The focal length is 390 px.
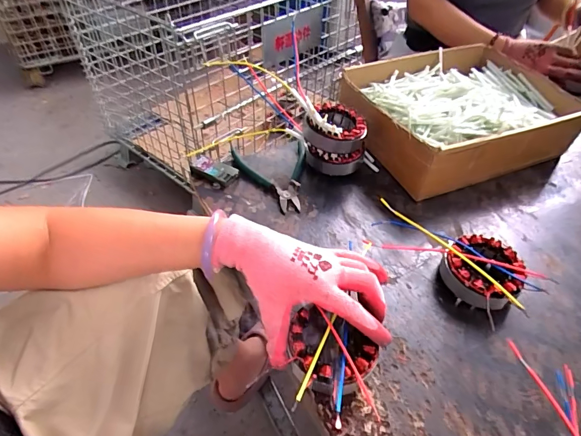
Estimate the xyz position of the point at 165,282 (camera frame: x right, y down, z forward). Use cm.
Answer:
(-13.9, 7.2, 43.0)

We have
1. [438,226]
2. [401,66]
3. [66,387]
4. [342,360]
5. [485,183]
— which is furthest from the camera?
[401,66]

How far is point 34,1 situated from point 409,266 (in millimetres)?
2073

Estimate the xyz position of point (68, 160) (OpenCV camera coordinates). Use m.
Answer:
(-0.902, -0.235, 1.568)

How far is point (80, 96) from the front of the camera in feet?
6.00

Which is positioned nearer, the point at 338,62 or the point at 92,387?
the point at 92,387

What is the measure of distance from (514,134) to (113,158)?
141.1cm

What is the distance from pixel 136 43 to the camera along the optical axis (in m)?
1.09

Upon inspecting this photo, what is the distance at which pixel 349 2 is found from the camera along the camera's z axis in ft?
4.04

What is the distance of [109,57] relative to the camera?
120.5 cm

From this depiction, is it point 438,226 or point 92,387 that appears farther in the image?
point 438,226

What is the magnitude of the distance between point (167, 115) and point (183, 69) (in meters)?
0.19

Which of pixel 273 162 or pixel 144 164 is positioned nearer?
pixel 273 162

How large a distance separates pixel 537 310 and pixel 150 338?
1.423 ft

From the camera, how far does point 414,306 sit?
1.426 ft

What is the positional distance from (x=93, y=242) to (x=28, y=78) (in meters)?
1.96

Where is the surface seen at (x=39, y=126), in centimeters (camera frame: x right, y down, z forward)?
(-110.3, -40.1, 169.7)

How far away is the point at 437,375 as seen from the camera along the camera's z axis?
1.253 feet

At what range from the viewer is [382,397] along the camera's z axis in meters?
0.36

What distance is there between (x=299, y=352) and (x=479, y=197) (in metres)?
0.37

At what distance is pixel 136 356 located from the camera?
1.386ft

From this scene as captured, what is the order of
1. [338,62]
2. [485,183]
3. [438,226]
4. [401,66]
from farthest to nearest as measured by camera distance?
[338,62] → [401,66] → [485,183] → [438,226]

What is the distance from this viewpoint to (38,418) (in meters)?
0.36
